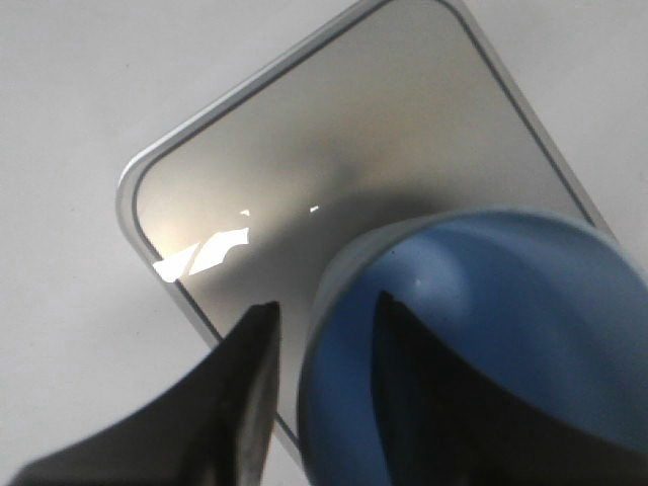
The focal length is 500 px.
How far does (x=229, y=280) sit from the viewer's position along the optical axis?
17.0 cm

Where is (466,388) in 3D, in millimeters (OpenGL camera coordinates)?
(23, -27, -81)

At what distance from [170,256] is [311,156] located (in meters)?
0.06

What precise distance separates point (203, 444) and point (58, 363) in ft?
0.55

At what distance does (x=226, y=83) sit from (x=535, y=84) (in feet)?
0.42

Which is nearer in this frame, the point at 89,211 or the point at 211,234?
the point at 211,234

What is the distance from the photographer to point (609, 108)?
0.21 m

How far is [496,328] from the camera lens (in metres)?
0.17

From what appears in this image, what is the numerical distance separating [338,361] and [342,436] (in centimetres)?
3.5

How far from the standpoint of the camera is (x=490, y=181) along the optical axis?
178 millimetres

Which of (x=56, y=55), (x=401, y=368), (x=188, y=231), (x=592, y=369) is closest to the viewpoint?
(x=401, y=368)

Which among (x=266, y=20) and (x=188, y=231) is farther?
(x=266, y=20)

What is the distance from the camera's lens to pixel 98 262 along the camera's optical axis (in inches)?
7.89

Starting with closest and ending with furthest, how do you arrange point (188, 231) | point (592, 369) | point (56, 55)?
point (592, 369) → point (188, 231) → point (56, 55)

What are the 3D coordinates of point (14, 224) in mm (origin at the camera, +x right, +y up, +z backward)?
(-122, -1, -197)

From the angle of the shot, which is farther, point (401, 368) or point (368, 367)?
point (368, 367)

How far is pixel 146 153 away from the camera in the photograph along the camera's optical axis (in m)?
0.17

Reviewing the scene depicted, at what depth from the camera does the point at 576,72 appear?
0.21 m

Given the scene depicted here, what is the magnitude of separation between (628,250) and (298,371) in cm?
15.4

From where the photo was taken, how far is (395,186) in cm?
17.5

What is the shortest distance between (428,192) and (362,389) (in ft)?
0.24

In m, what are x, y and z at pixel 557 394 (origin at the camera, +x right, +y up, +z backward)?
(0.071, -0.053, -0.152)

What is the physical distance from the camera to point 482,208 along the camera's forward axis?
0.17m
